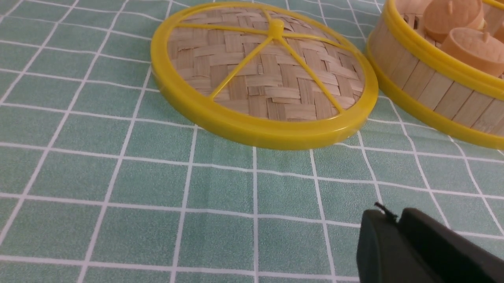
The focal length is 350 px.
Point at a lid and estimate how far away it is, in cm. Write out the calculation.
Location: (263, 74)
Opposite edges: (151, 45), (373, 107)
Span in the image = √((373 - 151)² + (107 - 45)²) = 230 px
Actual span ≈ 21.3 cm
Depth = focal length · actual span / span in the image = 350 · 21.3 / 230 = 32.4 cm
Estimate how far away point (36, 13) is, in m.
0.358
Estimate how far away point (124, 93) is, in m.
0.302
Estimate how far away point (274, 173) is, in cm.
27.2
